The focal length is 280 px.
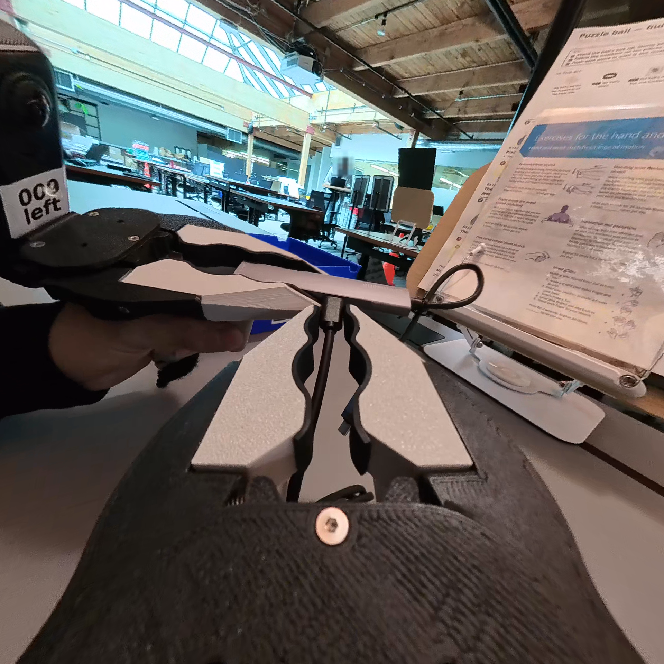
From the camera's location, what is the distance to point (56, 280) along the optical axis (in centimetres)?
13.3

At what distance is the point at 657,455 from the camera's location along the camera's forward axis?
33.5cm

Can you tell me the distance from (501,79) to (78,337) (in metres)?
6.79

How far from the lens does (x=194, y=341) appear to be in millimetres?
171

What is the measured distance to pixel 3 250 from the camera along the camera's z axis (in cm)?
14.2

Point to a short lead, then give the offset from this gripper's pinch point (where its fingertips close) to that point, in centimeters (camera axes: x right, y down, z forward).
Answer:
[463, 284], offset (17.1, -4.8, 20.9)

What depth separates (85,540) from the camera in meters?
0.15

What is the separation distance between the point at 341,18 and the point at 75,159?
13.395 ft

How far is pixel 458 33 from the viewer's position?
3883 millimetres

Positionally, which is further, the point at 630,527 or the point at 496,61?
the point at 496,61

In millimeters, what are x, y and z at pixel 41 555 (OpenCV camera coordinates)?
(-148, 114, 142)

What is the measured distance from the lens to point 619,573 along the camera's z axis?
0.20 metres

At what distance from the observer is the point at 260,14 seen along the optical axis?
4.10 meters

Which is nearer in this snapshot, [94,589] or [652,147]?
[94,589]

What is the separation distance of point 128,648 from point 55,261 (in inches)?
6.44

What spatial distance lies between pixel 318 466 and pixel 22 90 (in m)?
0.26

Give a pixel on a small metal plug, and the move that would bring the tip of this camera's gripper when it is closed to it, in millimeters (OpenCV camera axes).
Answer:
(332,303), offset (0, -1, -2)

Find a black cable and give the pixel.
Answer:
[320,377]

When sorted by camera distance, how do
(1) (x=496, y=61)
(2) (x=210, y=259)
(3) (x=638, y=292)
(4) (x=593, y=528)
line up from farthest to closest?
(1) (x=496, y=61) > (3) (x=638, y=292) > (4) (x=593, y=528) > (2) (x=210, y=259)

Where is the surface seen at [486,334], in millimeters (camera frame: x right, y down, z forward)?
(185, 3, 335)
